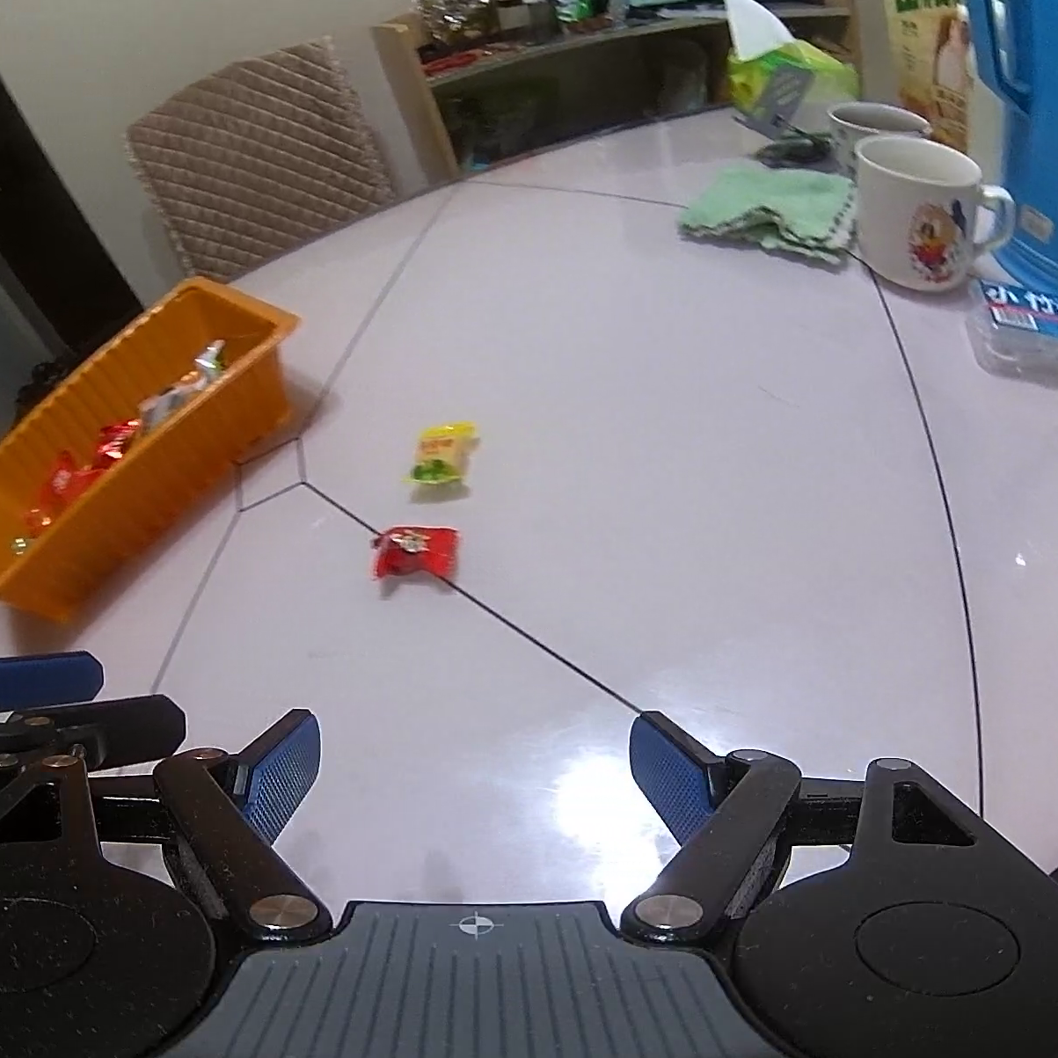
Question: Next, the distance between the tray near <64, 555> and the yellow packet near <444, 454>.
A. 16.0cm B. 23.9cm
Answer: B. 23.9cm

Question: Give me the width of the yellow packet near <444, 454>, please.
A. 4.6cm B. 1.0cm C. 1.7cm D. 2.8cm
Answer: D. 2.8cm

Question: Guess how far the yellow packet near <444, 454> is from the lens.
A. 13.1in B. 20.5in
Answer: A. 13.1in

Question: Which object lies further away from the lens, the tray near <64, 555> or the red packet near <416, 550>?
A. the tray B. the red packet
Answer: A. the tray

